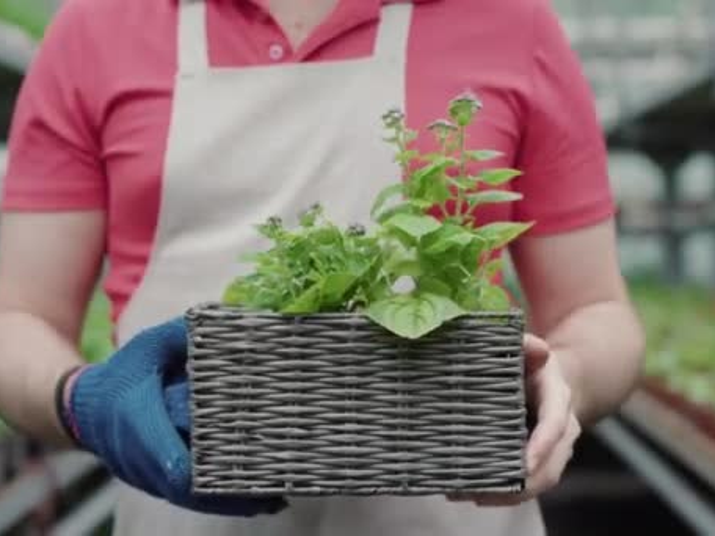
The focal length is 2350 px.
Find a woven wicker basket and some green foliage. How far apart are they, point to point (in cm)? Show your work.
Woven wicker basket: at (353, 405), depth ≈ 191.0 cm
Green foliage: at (395, 242), depth ≈ 198.5 cm
Gap across the image ≈ 13.8 cm
Depth gap = 198.5 - 191.0 = 7.5 cm
Distance = √(gap across the image² + depth gap²) = √(13.8² + 7.5²) = 15.7 cm
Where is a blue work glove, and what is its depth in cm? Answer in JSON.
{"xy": [148, 422], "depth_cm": 194.3}
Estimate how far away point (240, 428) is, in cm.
191.7
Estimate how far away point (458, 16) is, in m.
2.121
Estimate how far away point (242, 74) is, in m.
2.113
